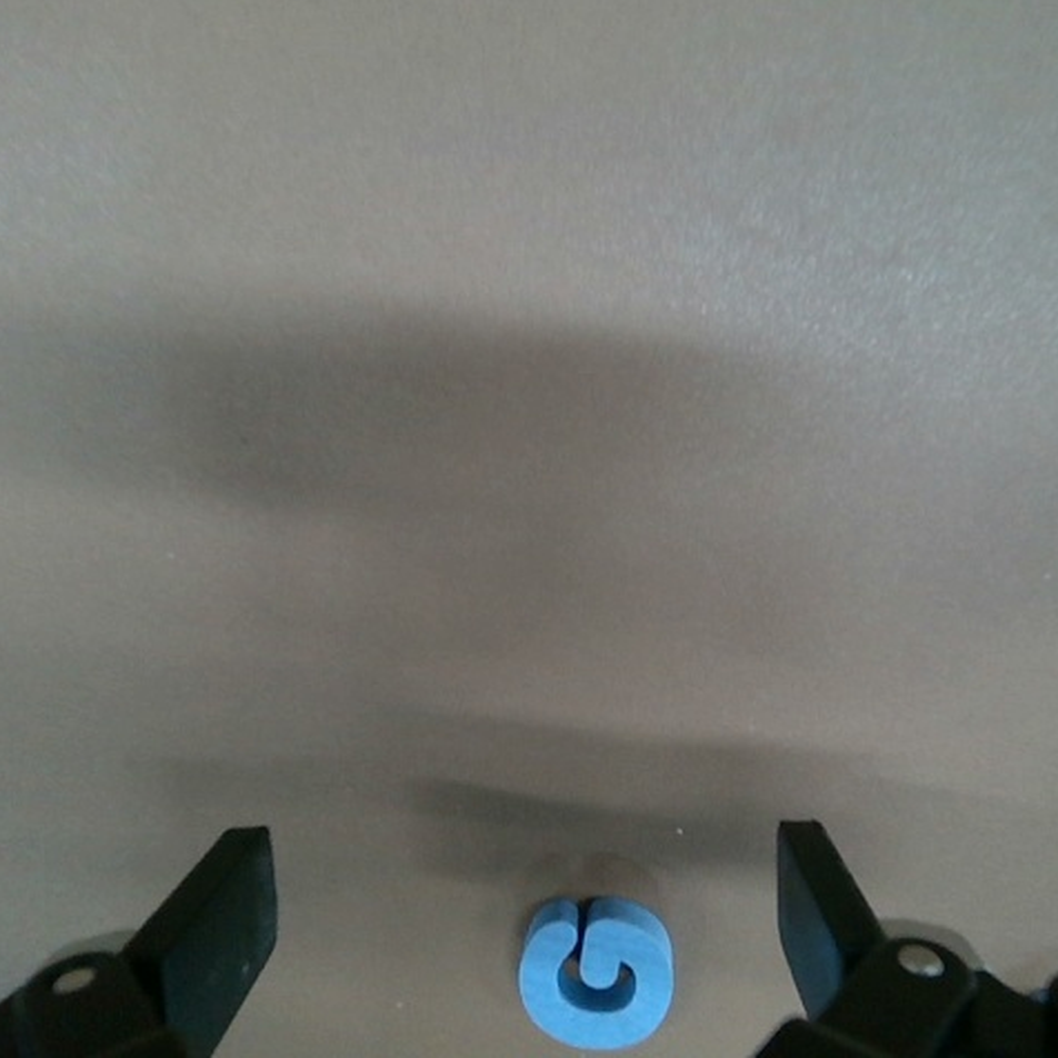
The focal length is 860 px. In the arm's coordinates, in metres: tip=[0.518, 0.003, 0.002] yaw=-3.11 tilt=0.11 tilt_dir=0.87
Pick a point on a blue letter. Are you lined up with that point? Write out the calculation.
Blue letter: at (592, 972)
Going straight down, the gripper lands at: (531, 819)
Error right in the image ≈ 0.012 m
Error up in the image ≈ -0.029 m
Image right, in the arm's axes = (cos(yaw), sin(yaw)) = (cos(-3.11), sin(-3.11)) = (-1.000, -0.032)
Image up, in the arm's axes = (-sin(yaw), cos(yaw)) = (0.032, -1.000)
Move = error right · image right + error up · image up = 0.012 · (-1.000, -0.032) + (-0.029) · (0.032, -1.000) = (-0.013, 0.029) m
Target = tip + move = (0.518, 0.003) + (-0.013, 0.029) = (0.505, 0.032) m
Distance to move = √((-0.013)² + 0.029²) = 0.032 m
Lined up (within 0.02 m)? 0.032 ≥ 0.02, so no
